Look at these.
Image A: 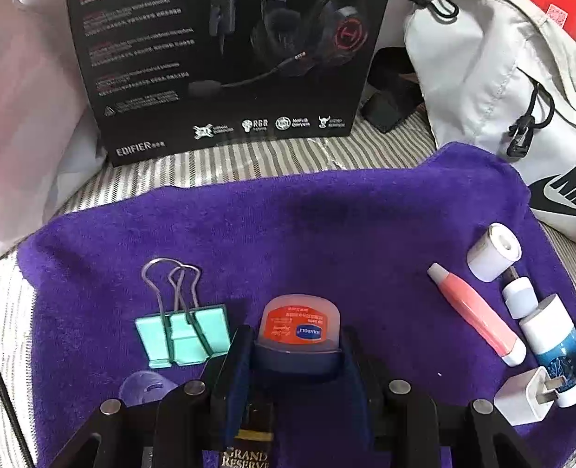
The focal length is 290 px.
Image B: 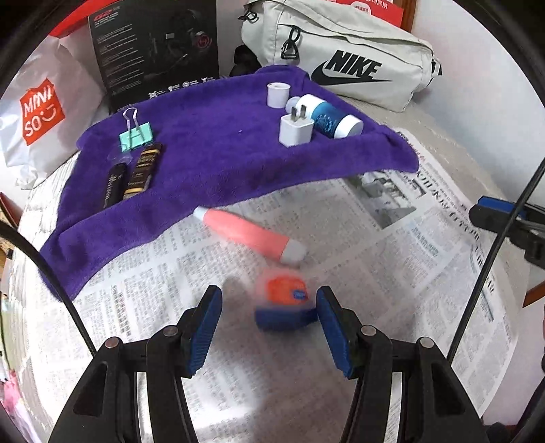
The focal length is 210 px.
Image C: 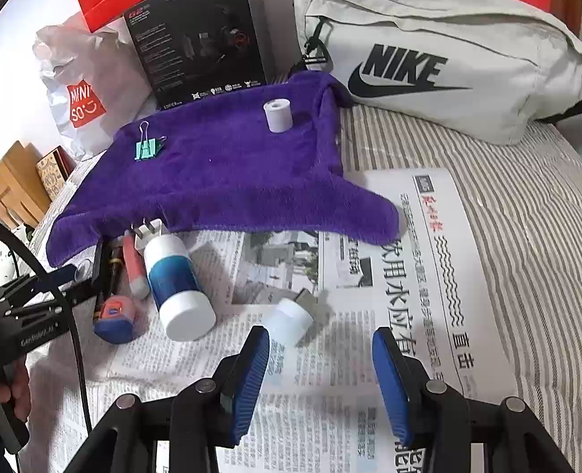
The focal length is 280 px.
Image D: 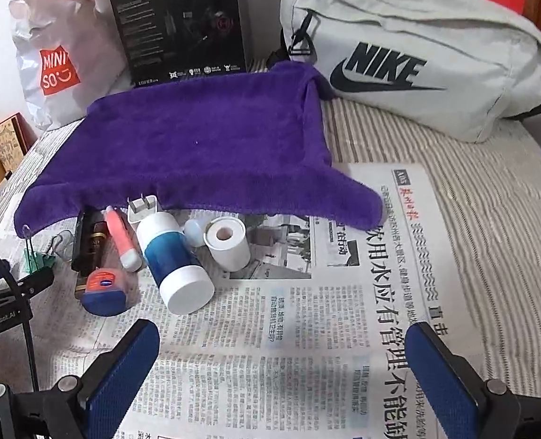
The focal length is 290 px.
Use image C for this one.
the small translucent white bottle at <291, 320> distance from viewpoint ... 0.15 m.
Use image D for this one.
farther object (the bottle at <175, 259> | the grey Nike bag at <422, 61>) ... The grey Nike bag.
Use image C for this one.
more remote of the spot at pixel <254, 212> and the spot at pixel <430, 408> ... The spot at pixel <254, 212>.
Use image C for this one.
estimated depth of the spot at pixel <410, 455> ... 0.10 m.
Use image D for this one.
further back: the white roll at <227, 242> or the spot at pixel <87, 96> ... The spot at pixel <87, 96>.
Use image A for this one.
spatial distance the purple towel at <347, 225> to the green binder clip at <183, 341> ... 0.11 m.
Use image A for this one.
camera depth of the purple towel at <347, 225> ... 0.17 m.
